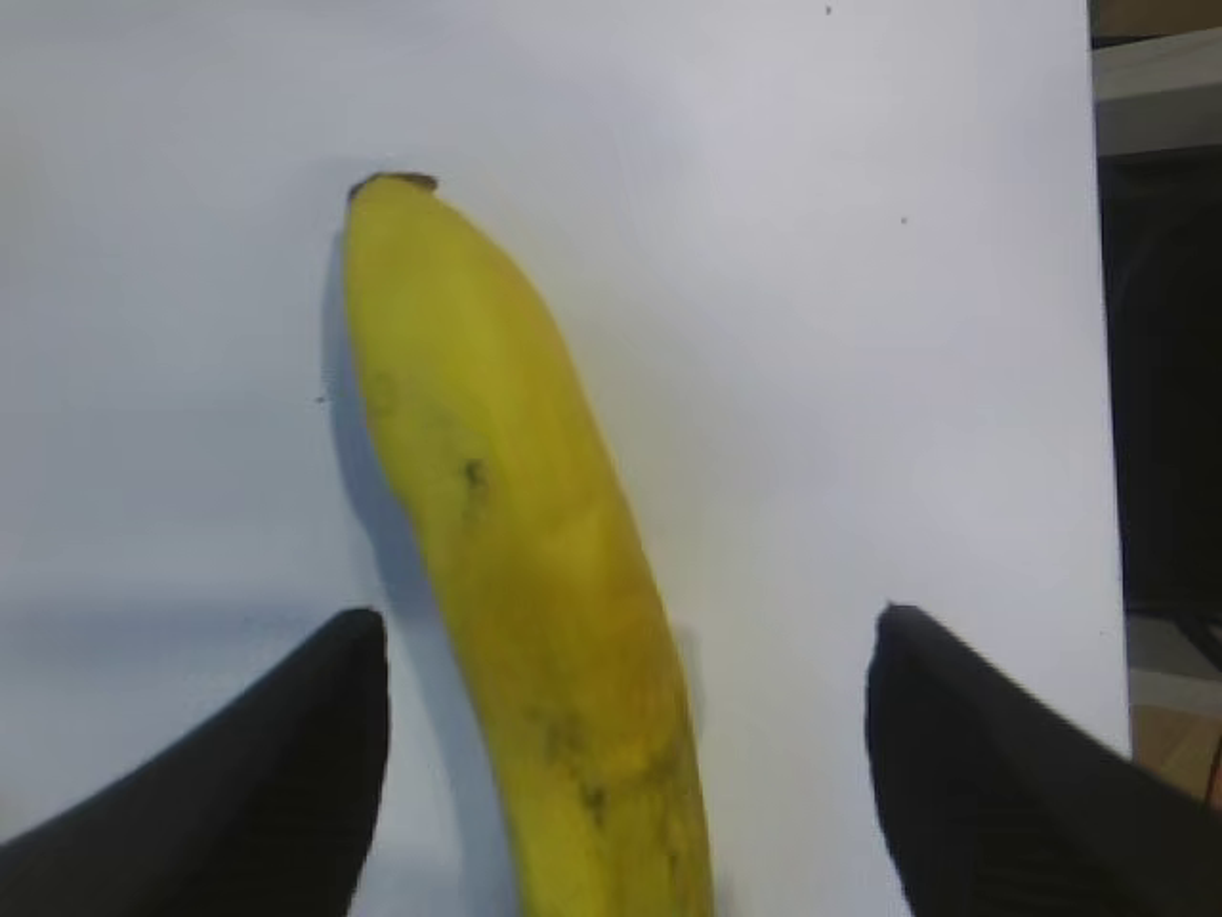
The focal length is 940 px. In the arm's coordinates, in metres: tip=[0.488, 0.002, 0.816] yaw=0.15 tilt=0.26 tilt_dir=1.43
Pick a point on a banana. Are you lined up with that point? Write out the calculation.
Banana: pixel (526, 572)
Where the gripper would land: (623, 661)
Offset right in the picture ≈ -0.014 m
Offset up in the picture ≈ 0.012 m
Picture right, in the arm's axes = (cos(yaw), sin(yaw)) = (cos(0.15), sin(0.15)) = (0.989, 0.149)
Picture up, in the arm's axes = (-sin(yaw), cos(yaw)) = (-0.149, 0.989)
Move = offset right * picture right + offset up * picture up = -0.014 * (0.989, 0.149) + 0.012 * (-0.149, 0.989) = (-0.016, 0.010) m
New position = tip + move = (0.488, 0.002) + (-0.016, 0.010) = (0.472, 0.012) m
Length of the move = sqrt((-0.016)^2 + 0.010^2) = 0.019 m
Lined up (within 0.02 m)? 0.019 < 0.02, so yes
